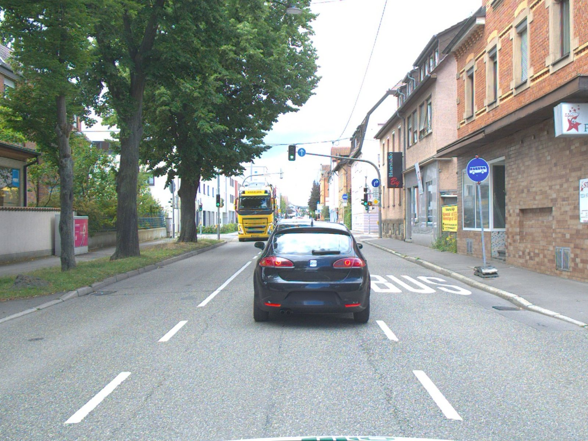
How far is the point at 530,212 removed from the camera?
16110 millimetres

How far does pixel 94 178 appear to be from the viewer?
35.1 metres

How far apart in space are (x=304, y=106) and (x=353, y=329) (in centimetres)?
2561

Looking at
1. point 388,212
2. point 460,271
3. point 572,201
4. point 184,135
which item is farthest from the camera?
point 388,212

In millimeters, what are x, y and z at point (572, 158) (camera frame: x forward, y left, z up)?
(13324, -6367, 1352)

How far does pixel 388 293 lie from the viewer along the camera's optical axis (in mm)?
12147

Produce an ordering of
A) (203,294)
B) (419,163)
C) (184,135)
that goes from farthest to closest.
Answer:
(184,135), (419,163), (203,294)

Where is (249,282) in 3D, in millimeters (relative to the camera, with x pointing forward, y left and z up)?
(14355, 1062, -1427)

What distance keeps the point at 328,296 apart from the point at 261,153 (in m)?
24.4

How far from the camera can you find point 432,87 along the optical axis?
90.0 feet

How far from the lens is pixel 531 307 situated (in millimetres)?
10687

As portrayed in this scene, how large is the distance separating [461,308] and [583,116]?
476 cm

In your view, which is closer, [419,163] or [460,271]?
[460,271]

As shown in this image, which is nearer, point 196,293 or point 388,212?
point 196,293

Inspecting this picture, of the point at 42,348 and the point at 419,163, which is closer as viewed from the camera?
the point at 42,348

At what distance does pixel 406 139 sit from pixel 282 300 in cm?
2729

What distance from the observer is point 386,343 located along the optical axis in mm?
7325

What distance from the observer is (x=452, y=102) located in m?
26.5

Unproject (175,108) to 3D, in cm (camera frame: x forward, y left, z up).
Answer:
(2597, 516, 464)

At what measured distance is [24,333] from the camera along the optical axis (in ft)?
28.7

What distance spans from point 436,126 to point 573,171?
13652 mm

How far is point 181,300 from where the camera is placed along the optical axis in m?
11.6

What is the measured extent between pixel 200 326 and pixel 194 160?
2177 centimetres
